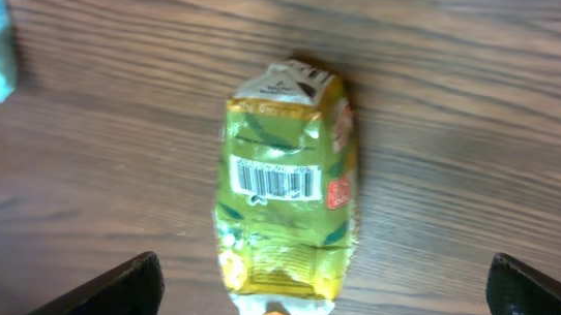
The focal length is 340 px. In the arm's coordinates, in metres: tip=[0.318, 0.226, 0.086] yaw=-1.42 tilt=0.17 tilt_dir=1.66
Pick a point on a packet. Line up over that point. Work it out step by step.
Packet: at (286, 213)
Going straight down, the gripper lands at: (345, 176)
Offset right in the picture ≈ -0.023 m
Offset up in the picture ≈ -0.014 m
Picture right, in the arm's axes = (cos(yaw), sin(yaw)) = (cos(-1.42), sin(-1.42)) = (0.150, -0.989)
Picture up, in the arm's axes = (-sin(yaw), cos(yaw)) = (0.989, 0.150)
Move = offset right × picture right + offset up × picture up = -0.023 × (0.150, -0.989) + (-0.014) × (0.989, 0.150) = (-0.017, 0.021) m
Goal = tip + move = (0.318, 0.226) + (-0.017, 0.021) = (0.301, 0.247) m
Distance to move = √((-0.017)² + 0.021²) = 0.027 m
Lined up to begin with (within 0.02 m)? 0.027 ≥ 0.02, so no
